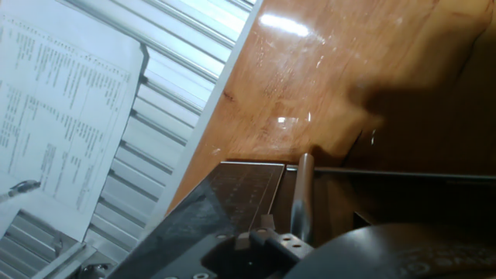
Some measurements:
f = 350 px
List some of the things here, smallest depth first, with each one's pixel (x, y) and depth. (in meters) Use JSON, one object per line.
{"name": "black flat panel", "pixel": [232, 199], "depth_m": 0.277}
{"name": "white printed paper", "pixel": [69, 80], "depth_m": 0.448}
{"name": "silver metal pen", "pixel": [27, 186], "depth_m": 0.493}

